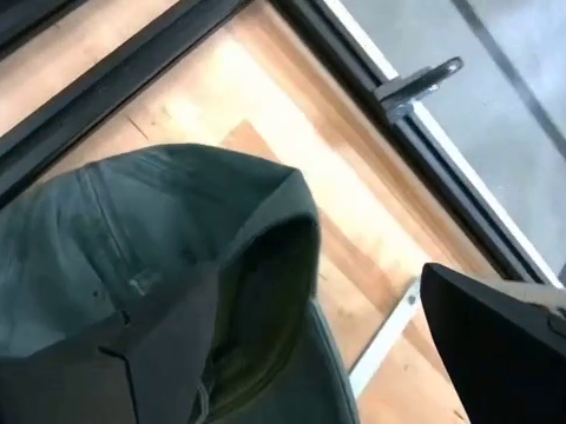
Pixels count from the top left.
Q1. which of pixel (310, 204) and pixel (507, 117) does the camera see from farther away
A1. pixel (507, 117)

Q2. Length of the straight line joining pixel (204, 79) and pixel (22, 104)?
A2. about 9.7 centimetres

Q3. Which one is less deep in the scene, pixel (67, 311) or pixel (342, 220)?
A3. pixel (67, 311)

